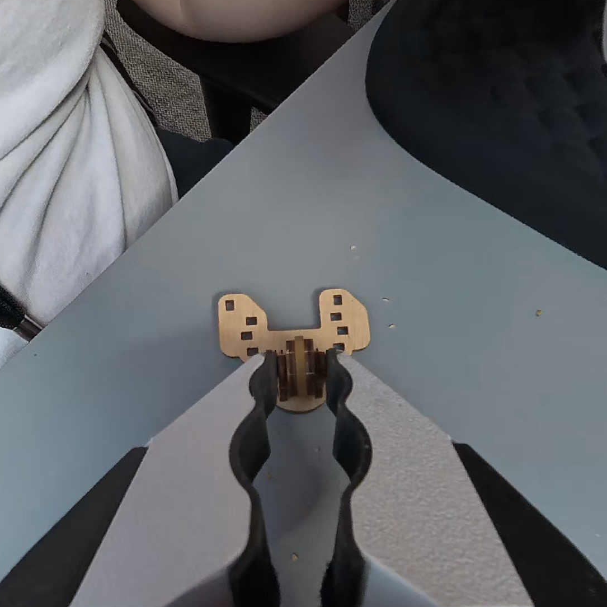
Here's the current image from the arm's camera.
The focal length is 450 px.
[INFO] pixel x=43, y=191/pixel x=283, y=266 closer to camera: pixel x=283, y=266
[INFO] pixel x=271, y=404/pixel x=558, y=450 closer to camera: pixel x=271, y=404
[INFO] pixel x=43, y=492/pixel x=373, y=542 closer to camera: pixel x=373, y=542
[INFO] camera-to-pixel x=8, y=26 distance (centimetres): 20.3
